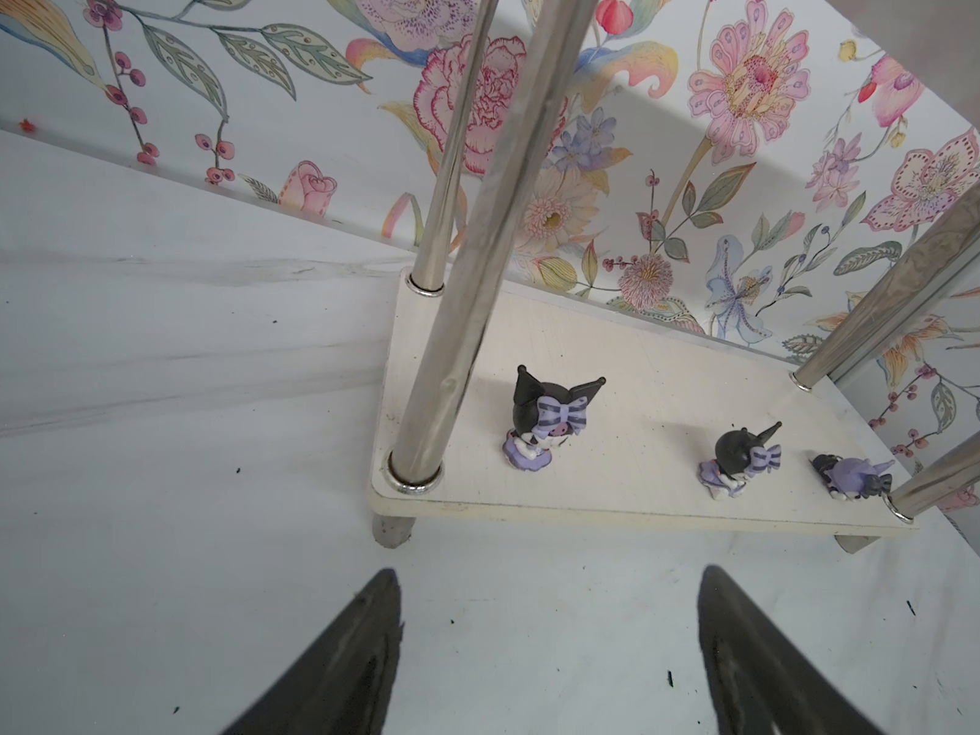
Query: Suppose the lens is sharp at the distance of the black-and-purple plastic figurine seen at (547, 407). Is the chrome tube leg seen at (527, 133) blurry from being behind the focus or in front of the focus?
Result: in front of the focus
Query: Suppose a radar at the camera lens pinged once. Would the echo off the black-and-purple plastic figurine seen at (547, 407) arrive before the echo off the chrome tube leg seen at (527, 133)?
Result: no
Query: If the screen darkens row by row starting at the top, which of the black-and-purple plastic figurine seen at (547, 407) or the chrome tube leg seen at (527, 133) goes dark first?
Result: the chrome tube leg
